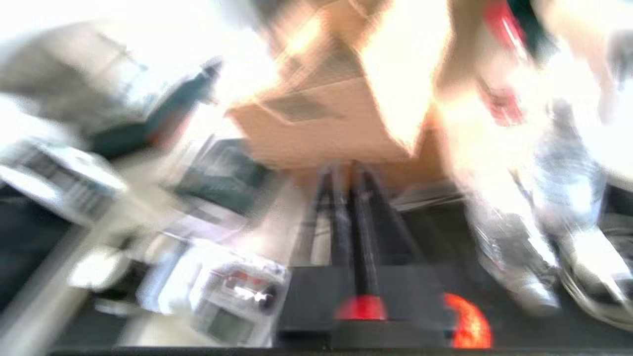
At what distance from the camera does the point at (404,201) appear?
600 millimetres
